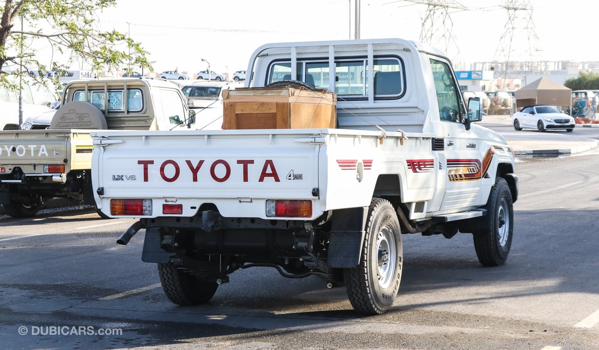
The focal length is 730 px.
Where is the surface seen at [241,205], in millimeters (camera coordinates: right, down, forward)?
(-431, 225, 5426)

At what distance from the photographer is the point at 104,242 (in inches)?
397

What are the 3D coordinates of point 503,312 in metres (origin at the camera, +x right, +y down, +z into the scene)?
(1.71, 1.15, 6.09)

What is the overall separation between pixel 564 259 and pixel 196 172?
498 cm

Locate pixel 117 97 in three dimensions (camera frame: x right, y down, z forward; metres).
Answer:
(-3.44, -1.46, 13.76)

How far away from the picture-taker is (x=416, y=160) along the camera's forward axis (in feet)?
21.2

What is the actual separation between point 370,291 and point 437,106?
7.59ft

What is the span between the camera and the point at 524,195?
15.6 meters

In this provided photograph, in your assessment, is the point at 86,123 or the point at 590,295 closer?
the point at 590,295

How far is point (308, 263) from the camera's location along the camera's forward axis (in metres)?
5.62

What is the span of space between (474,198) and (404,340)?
9.88 feet

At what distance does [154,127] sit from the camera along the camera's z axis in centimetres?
1362

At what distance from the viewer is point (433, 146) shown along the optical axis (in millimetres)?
6883

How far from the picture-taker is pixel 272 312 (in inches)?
245

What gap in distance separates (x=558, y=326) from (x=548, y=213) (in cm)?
733

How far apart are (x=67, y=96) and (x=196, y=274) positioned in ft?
29.8

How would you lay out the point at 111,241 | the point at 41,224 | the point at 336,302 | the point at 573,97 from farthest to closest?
the point at 573,97
the point at 41,224
the point at 111,241
the point at 336,302

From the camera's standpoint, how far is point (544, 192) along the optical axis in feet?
52.5

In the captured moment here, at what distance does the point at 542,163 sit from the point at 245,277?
60.5 ft

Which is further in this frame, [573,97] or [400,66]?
[573,97]

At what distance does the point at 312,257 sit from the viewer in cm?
559

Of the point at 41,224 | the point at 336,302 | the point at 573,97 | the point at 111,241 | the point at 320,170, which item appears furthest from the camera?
the point at 573,97

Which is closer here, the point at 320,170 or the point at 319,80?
the point at 320,170
